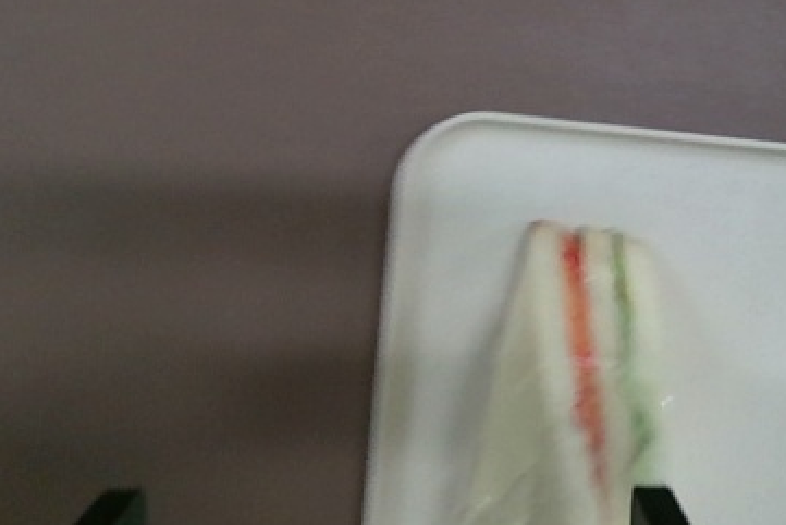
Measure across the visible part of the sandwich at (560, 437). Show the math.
Physical span: about 7.2 cm
Edge pixels: (479, 432), (659, 445)
Apparent span = sqrt((659 - 479)^2 + (445 - 432)^2) = 180 px
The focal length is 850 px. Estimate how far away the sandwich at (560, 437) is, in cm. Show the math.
Depth = focal length * physical span / apparent span = 850 * 7.2 / 180 = 34.0 cm
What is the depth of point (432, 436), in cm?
34.3
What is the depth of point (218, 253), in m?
0.347
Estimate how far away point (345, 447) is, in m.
0.348
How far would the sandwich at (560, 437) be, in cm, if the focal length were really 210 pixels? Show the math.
Depth = focal length * physical span / apparent span = 210 * 7.2 / 180 = 8.4 cm
